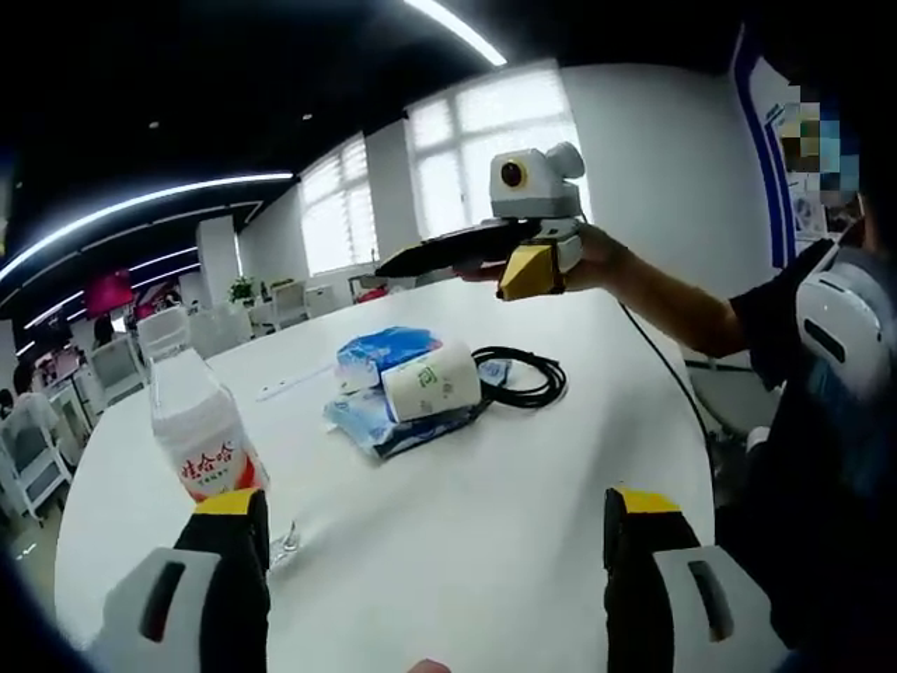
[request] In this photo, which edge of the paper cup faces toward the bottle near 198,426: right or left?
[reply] Left.
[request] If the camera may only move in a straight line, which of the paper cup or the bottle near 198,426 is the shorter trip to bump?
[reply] The bottle.
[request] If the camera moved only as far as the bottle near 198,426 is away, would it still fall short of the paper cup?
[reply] Yes.
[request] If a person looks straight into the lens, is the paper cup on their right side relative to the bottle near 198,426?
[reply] No.
